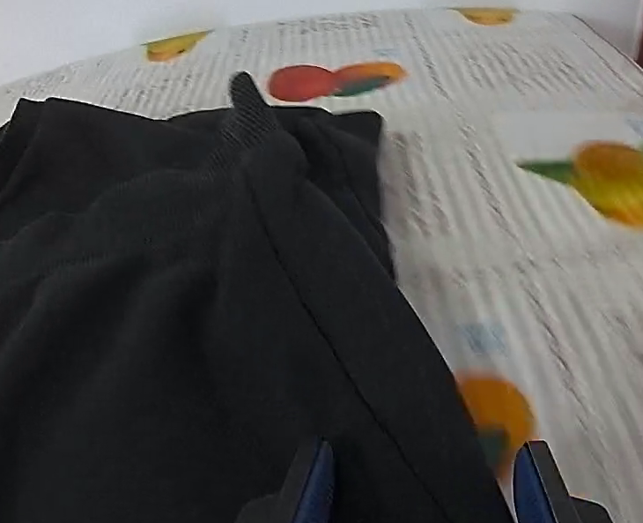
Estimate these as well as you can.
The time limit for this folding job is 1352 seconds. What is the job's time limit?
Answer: 1352 seconds
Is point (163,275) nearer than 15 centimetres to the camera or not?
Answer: No.
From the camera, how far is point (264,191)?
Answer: About 19.1 centimetres.
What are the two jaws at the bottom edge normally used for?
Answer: Gripping and holding objects
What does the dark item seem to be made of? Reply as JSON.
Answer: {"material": "fabric"}
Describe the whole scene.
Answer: A black piece of clothing lies loosely folded on a pale surface printed with lines of text and colourful fruit. Two dark gripper tips with blue inner pads reach in from the bottom edge. A plain whitish area is visible behind the surface at the top.
